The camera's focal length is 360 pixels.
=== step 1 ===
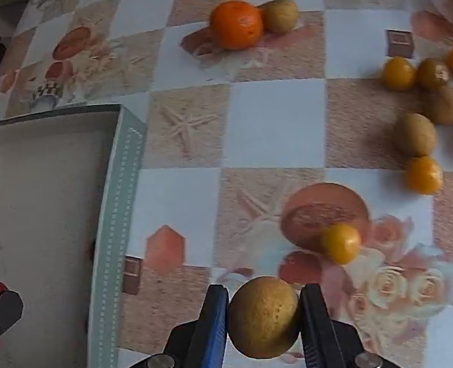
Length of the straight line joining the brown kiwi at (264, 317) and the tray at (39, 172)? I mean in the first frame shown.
Roughly 0.261 meters.
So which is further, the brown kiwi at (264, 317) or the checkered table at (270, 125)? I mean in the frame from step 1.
The checkered table.
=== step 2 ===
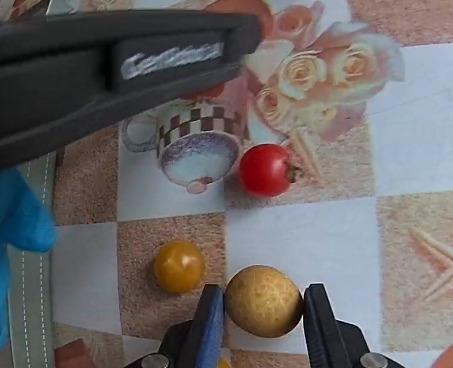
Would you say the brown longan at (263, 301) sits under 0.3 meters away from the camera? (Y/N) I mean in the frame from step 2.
Y.
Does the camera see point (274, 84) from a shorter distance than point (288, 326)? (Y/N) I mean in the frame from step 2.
N.
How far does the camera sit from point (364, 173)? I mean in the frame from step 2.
Roughly 0.132 meters.
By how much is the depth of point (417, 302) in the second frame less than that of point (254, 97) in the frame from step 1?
0.122 meters.
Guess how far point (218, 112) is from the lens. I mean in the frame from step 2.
Roughly 0.167 meters.
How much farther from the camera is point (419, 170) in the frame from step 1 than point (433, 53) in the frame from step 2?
0.048 meters.
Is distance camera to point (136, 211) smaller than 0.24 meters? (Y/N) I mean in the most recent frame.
Y.
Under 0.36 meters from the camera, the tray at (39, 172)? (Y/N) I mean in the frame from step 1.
Y.
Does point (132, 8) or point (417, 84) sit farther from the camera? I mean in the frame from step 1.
Point (132, 8).
